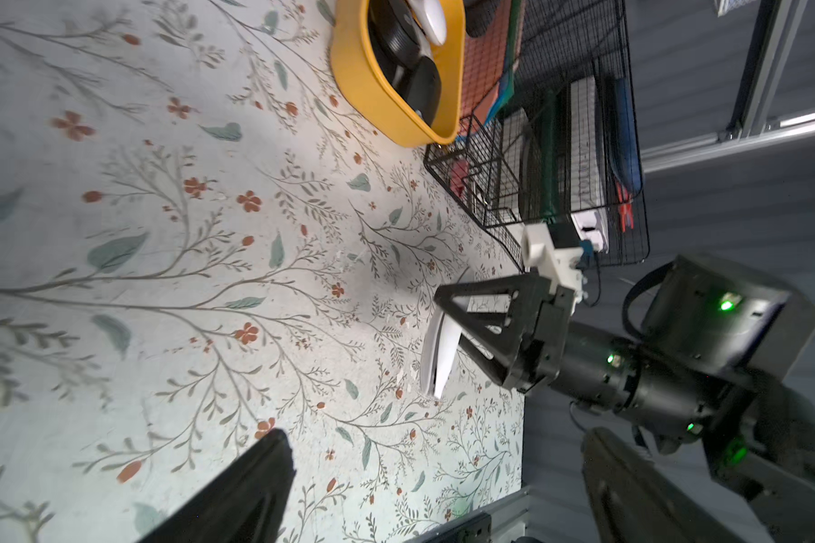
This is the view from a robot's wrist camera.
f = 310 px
The side-to-side move that centers the gripper on the yellow storage box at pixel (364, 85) is 6.7 centimeters left.
Relative to the gripper's fingertips, the white mouse is positioned 0.1 centimeters left, 17.3 centimeters up and 38.5 centimeters forward.
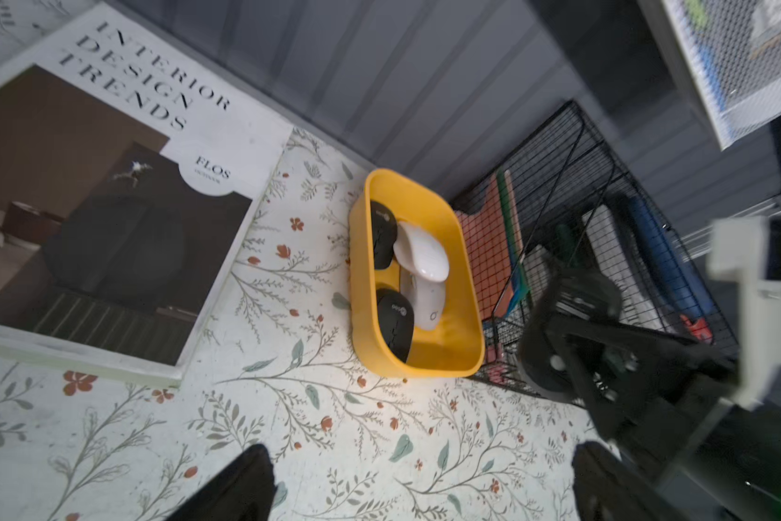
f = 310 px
The side-to-side move that centers the gripper on the black mouse at pixel (385, 230) is 4.4 centimeters left.
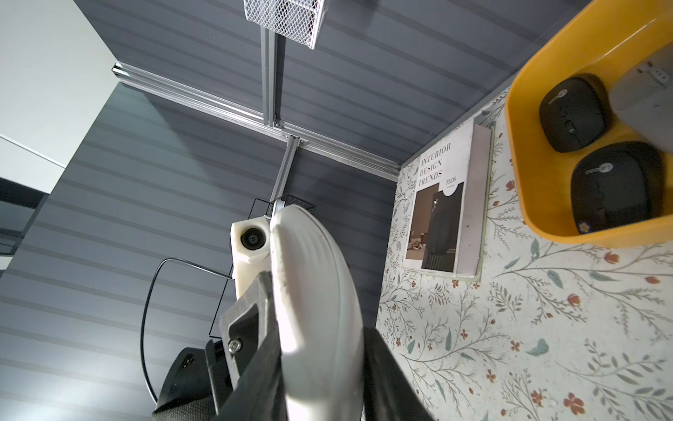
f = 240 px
The side-to-side move that centers the gripper on the black computer mouse at pixel (576, 114) is 29.2 centimeters right.
